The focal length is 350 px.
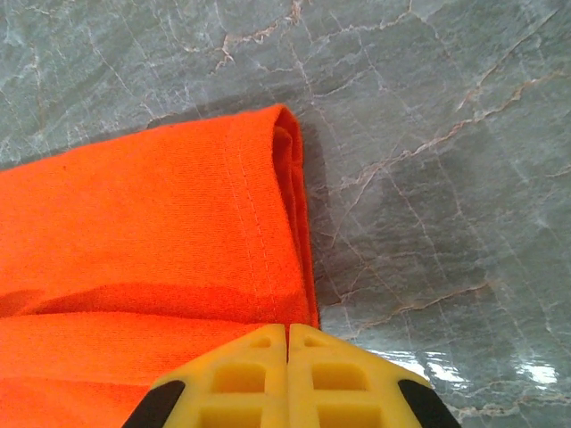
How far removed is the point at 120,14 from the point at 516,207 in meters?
0.174

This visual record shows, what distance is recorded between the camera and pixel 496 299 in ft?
0.358

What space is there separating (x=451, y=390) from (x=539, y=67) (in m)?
0.105

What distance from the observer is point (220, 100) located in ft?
0.454

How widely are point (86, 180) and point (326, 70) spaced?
0.107 meters

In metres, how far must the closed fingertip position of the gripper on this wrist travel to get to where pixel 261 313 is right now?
0.031

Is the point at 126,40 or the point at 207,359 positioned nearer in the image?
the point at 207,359

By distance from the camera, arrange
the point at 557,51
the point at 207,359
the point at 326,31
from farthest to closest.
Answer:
the point at 326,31 > the point at 557,51 > the point at 207,359

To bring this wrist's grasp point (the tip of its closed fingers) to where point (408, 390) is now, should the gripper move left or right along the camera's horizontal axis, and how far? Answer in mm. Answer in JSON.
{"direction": "right", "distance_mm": 20}

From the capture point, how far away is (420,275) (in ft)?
0.382

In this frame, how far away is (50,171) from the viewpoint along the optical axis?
0.154 m

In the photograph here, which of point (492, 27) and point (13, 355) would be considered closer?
point (492, 27)

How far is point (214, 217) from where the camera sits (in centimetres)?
12.6

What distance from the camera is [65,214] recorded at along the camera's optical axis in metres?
0.150

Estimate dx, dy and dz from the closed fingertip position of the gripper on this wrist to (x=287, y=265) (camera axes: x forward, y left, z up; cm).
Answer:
(2.3, 0.1, 1.7)

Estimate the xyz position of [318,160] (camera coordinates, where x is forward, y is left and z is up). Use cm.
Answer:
(12.6, -1.0, 1.8)

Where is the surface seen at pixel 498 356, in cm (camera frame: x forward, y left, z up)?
(11.0, -6.6, -4.6)

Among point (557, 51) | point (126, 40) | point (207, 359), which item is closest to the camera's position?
point (207, 359)

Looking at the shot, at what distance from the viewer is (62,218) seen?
15.1cm

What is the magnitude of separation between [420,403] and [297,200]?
77 millimetres

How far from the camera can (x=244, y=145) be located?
0.388 feet

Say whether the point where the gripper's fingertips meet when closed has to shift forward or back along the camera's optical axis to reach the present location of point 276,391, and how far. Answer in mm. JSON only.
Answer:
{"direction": "back", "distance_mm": 33}

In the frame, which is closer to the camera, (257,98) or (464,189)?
(464,189)

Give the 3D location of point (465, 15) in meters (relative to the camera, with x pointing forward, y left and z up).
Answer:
(0.107, -0.055, 0.061)

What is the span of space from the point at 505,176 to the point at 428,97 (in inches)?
1.35

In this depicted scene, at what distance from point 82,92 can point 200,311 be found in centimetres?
11.8

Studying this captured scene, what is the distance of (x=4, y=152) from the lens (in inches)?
7.30
